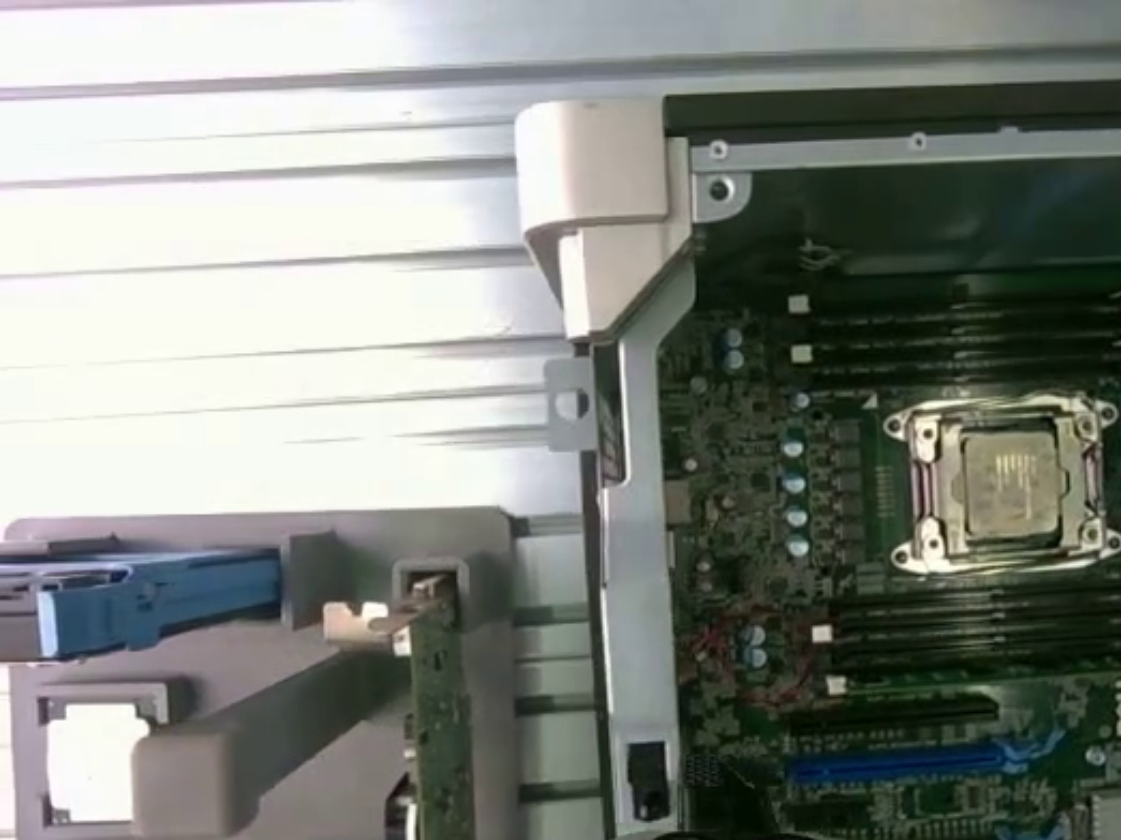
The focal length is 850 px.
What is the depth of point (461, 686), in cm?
34.4
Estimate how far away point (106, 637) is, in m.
0.222
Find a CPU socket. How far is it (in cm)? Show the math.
Location: (1008, 470)
Edges: (914, 488), (1103, 479)
Span in pixels = √((1103 - 914)² + (488 - 479)²) = 189 px
Physical span ≈ 8.1 cm
Depth = focal length × physical span / span in pixels = 850 × 8.1 / 189 = 36.4 cm
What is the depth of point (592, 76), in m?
0.369
